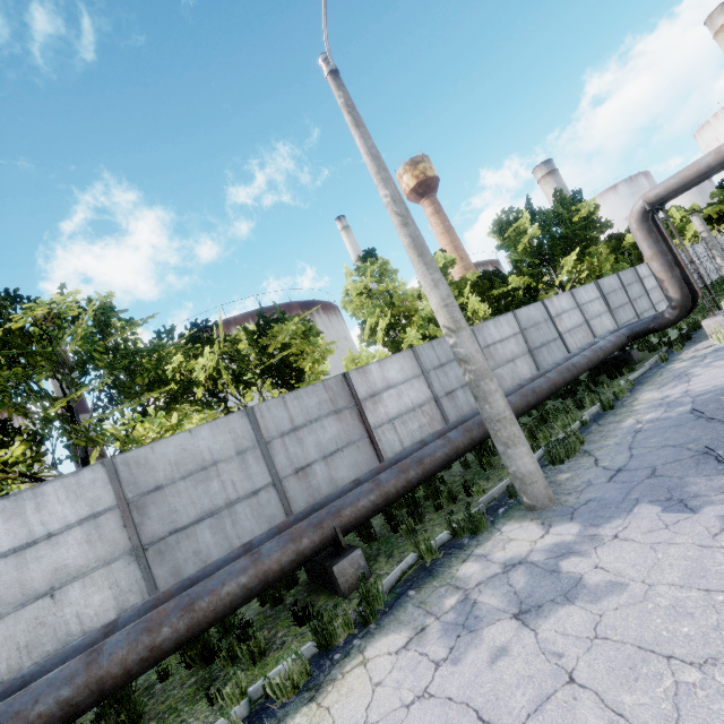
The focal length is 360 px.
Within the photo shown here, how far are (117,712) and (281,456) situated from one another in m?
4.82

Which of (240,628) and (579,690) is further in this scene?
(240,628)

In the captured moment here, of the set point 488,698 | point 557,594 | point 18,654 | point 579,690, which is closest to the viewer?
point 579,690

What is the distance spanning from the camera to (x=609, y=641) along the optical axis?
3.03 m

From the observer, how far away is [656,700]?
2.46 meters

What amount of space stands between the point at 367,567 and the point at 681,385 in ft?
27.9

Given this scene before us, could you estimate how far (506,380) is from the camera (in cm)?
1381

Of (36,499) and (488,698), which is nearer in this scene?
(488,698)

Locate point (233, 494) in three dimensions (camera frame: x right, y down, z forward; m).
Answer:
(-2.86, 2.96, 8.06)

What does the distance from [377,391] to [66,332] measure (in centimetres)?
812

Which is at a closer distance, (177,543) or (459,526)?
(459,526)

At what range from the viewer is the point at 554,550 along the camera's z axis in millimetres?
4559

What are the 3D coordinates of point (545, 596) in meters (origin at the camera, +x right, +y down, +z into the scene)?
(1.95, 2.50, 3.85)

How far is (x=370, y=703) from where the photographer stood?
349cm

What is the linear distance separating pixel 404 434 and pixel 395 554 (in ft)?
15.3

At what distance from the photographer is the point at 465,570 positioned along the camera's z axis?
498 centimetres

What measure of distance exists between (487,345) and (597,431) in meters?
6.13

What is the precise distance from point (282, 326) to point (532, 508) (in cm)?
934

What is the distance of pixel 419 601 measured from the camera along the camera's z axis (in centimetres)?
476

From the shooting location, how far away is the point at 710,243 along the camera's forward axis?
60.0 feet

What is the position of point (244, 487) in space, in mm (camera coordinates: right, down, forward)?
(-2658, 2838, 8219)

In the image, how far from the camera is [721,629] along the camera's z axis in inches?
107

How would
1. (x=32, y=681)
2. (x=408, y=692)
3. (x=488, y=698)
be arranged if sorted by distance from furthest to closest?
(x=32, y=681)
(x=408, y=692)
(x=488, y=698)
